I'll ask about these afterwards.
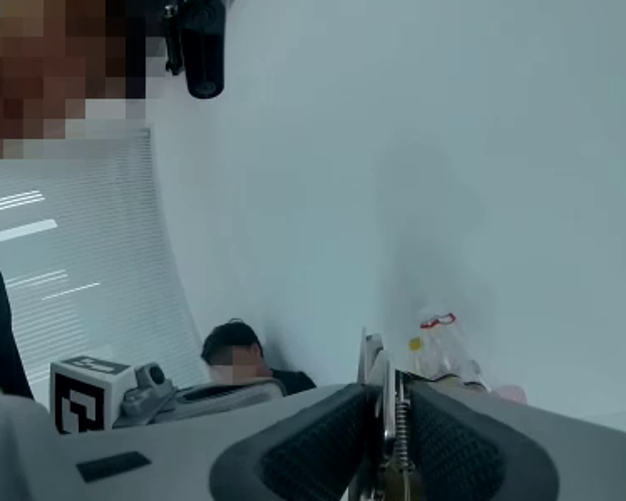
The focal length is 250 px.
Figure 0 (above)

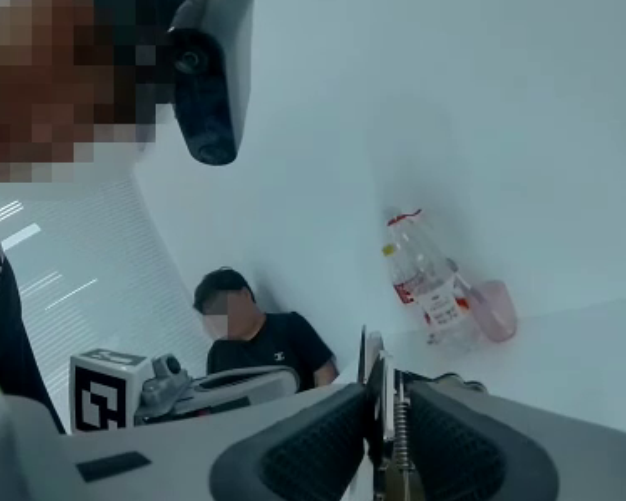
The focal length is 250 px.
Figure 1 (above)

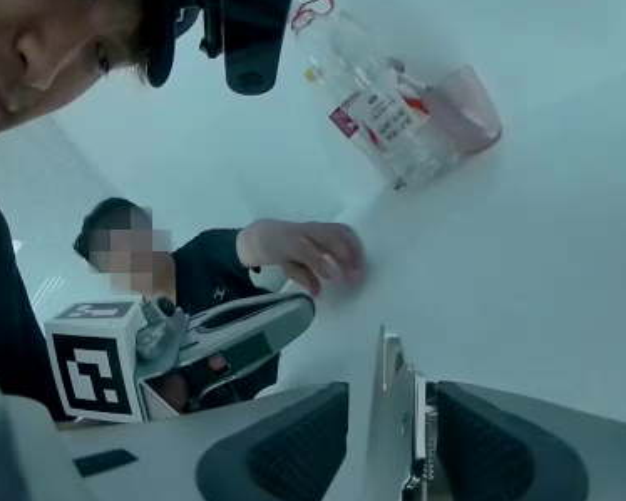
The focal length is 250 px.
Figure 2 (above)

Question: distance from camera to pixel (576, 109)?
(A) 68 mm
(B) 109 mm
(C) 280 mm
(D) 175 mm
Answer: D

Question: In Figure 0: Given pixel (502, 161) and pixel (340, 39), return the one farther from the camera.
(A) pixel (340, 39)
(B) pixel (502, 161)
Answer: A

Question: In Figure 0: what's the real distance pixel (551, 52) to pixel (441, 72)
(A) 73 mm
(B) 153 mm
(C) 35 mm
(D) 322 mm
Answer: B

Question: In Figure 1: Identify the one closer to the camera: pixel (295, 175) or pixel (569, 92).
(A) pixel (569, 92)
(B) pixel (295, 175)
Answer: A

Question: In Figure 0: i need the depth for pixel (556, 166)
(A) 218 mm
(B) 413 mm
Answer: A

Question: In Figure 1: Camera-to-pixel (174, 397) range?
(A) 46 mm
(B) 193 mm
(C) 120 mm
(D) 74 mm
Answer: B

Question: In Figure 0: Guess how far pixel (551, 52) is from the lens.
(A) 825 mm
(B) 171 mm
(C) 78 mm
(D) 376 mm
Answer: B

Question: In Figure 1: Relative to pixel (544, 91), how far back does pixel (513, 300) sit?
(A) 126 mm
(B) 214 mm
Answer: A

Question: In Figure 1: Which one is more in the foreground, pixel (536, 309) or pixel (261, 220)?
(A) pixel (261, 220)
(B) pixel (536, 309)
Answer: B

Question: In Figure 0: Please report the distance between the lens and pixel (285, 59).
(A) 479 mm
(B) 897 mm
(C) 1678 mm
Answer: A

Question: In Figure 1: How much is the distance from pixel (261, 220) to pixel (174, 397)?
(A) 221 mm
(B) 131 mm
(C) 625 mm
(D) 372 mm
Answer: C

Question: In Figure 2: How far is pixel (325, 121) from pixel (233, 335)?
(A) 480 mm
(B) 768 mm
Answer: A

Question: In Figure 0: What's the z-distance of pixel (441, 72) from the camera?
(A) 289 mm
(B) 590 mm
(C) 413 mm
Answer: A

